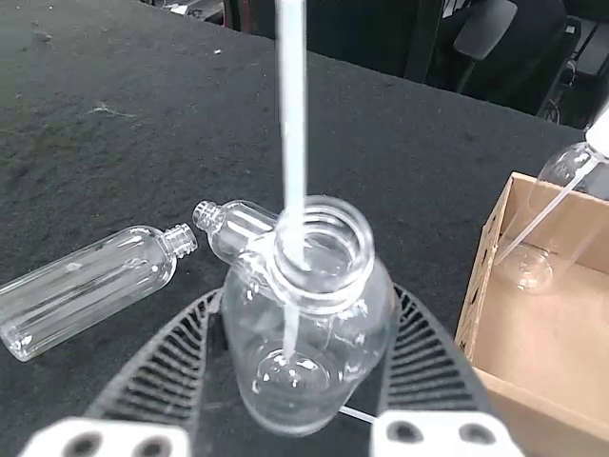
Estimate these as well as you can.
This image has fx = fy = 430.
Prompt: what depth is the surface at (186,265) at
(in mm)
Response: Maybe 274 mm.

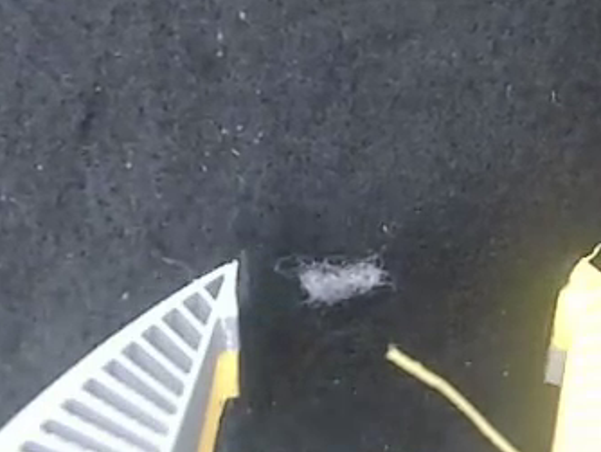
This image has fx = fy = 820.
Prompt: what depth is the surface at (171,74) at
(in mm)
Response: Maybe 128 mm.

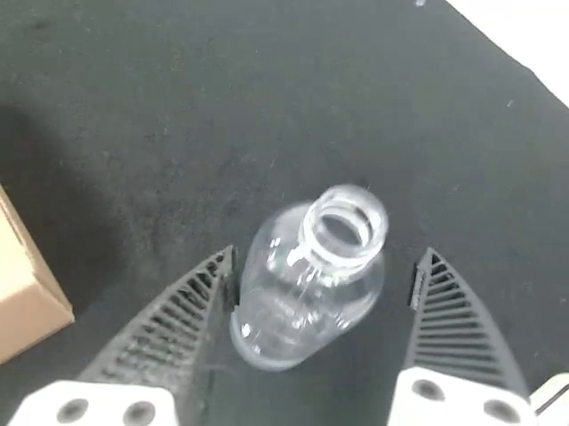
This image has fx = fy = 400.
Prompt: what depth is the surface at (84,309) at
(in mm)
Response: Maybe 185 mm.

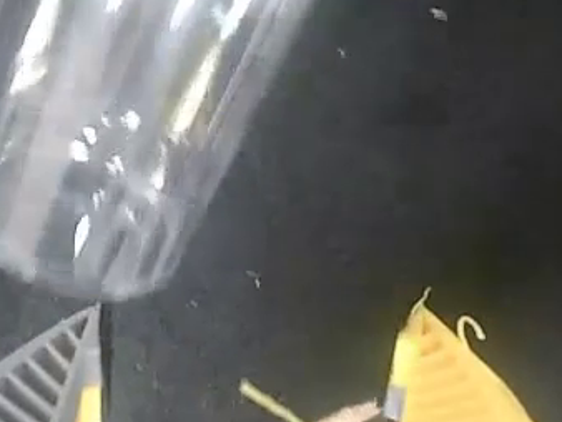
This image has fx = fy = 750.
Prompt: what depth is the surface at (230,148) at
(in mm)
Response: Maybe 153 mm.

